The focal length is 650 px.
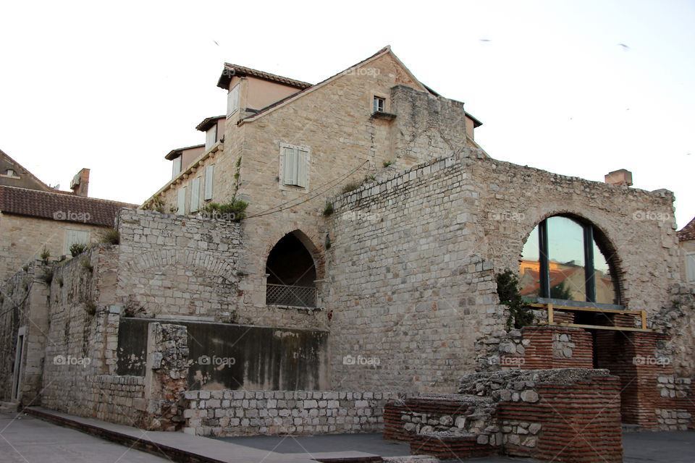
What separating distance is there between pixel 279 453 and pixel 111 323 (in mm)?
9293

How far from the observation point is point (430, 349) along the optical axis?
50.8ft

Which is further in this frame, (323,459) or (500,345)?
(500,345)

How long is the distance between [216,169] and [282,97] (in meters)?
3.42

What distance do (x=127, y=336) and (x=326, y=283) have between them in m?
6.01

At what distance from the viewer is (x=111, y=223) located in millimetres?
28672

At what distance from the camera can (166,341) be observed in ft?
41.3

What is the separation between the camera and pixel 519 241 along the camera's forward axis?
15.2 metres

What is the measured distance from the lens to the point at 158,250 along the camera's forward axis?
59.2 feet

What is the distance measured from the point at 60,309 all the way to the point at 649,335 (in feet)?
55.7

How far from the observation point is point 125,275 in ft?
57.3

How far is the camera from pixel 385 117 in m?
21.6

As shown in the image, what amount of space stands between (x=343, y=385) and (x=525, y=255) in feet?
21.7

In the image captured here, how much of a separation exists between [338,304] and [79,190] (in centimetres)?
2270

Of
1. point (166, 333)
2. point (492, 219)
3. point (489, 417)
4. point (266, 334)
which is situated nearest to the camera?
point (489, 417)

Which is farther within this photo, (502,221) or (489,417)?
(502,221)

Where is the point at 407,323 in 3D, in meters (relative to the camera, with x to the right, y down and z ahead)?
(1.53, 2.34, 16.36)

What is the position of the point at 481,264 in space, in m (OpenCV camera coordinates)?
(2.97, 0.73, 14.38)

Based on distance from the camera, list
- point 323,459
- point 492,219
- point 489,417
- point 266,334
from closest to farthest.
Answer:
1. point 323,459
2. point 489,417
3. point 492,219
4. point 266,334

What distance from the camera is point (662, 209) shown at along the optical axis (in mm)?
17781

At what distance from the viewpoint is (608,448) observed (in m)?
9.39

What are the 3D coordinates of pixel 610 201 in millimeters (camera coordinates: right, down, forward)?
(6852, -782, 16828)

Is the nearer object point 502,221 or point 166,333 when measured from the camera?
point 166,333
